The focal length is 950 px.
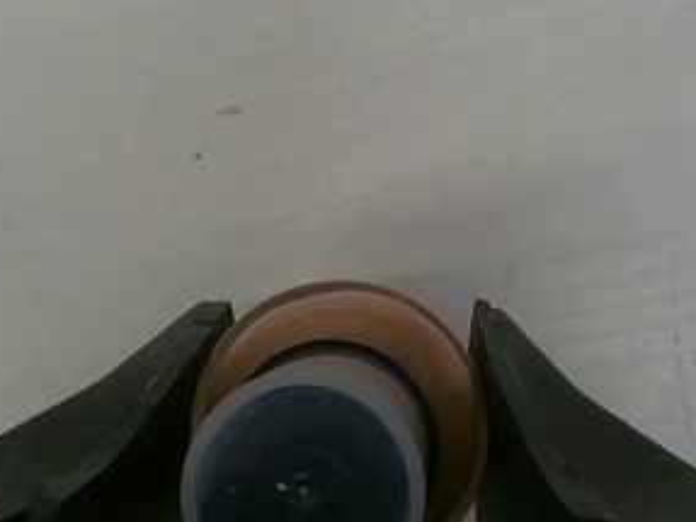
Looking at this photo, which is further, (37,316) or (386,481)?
(37,316)

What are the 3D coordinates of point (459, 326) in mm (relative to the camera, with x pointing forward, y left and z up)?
(167, -20, -11)

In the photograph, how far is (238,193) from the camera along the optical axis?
0.173 meters

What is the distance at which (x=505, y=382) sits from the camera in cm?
11.2

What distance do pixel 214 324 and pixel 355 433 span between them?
0.185ft

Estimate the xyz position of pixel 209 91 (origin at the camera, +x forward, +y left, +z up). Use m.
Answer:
(0.175, 0.025, 0.031)

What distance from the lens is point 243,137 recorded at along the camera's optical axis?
0.571 feet

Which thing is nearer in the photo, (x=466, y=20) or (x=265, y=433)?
(x=265, y=433)

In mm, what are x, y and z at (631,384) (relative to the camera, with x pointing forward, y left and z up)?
(162, -49, -21)

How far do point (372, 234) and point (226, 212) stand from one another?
1.05 inches

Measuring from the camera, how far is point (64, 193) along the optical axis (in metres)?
0.177

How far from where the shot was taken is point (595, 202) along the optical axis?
0.166m

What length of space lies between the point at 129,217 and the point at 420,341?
8.1cm

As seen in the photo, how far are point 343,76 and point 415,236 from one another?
0.106ft

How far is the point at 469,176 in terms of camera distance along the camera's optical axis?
0.169 metres

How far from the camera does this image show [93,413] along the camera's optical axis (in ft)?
0.332

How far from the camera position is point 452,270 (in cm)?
16.8

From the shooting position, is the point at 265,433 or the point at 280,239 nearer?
the point at 265,433

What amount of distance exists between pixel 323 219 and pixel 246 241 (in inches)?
0.57

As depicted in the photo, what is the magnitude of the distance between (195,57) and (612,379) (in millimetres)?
95

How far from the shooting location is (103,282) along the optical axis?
0.574ft
